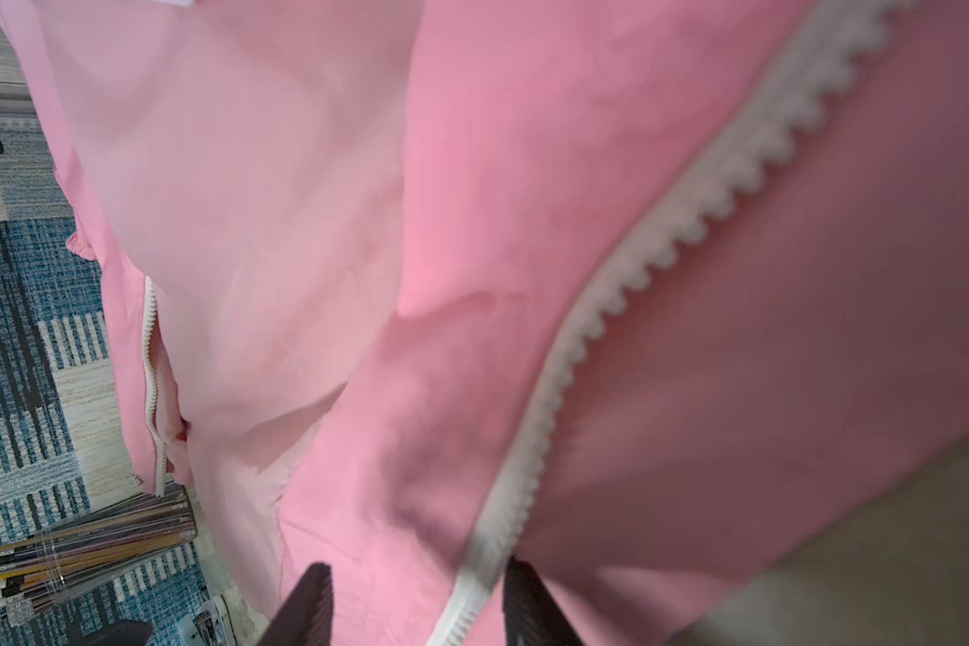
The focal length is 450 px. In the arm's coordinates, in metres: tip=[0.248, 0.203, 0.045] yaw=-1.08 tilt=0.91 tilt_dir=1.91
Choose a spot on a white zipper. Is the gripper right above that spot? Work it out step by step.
White zipper: at (818, 47)
Spot straight below the gripper: (457, 563)
Gap right in the picture ≈ 0.043 m
Gap up in the picture ≈ 0.089 m
Picture right, in the arm's axes = (cos(yaw), sin(yaw)) = (cos(-1.08), sin(-1.08)) = (0.471, -0.882)
Picture up, in the arm's axes = (-sin(yaw), cos(yaw)) = (0.882, 0.471)
Move = gap right · picture right + gap up · picture up = 0.043 · (0.471, -0.882) + 0.089 · (0.882, 0.471) = (0.099, 0.004) m
New position = tip + move = (0.248, 0.203) + (0.099, 0.004) = (0.347, 0.207) m
Length of the move = √(0.099² + 0.004²) = 0.099 m
Lined up (within 0.02 m)? 0.099 ≥ 0.02, so no
